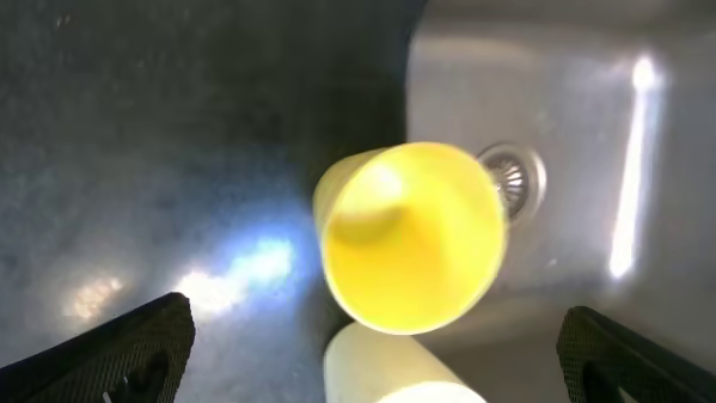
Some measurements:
> Estimate the camera's range to the spot at (201,340). Use a full sentence.
From the viewpoint of this photo, the spot at (201,340) is 0.233 m away.
> Is distance camera to the spot at (228,329) smaller than 0.1 m?
no
> How far from the camera would you say the spot at (132,178) is? Use a full sentence.
The camera's distance to the spot at (132,178) comes out to 0.215 m.
> If you stretched a string from the spot at (228,329) straight to the spot at (132,178), how long would it be? Use a full sentence.
The direct distance between the spot at (228,329) and the spot at (132,178) works out to 0.105 m.
> How far is the spot at (270,86) from me, looking through this camera? Use a full sentence.
The spot at (270,86) is at a depth of 0.229 m.
> the depth at the spot at (350,13)? Use a full sentence.
Looking through the camera, the spot at (350,13) is about 0.235 m away.
> Estimate depth: the spot at (366,91). Use a full sentence.
The spot at (366,91) has a depth from the camera of 0.245 m.
